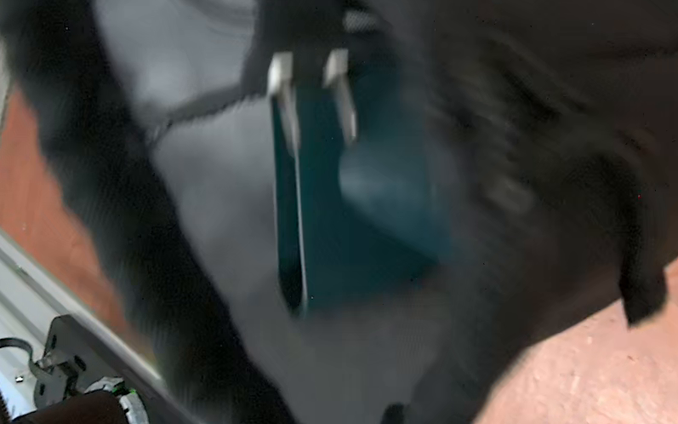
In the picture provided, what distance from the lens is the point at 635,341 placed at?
0.774ft

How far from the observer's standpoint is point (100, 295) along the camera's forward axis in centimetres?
46.1

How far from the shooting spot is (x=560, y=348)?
255 millimetres

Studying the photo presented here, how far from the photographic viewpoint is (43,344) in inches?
19.73

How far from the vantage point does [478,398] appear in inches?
3.04

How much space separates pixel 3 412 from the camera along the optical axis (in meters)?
0.363
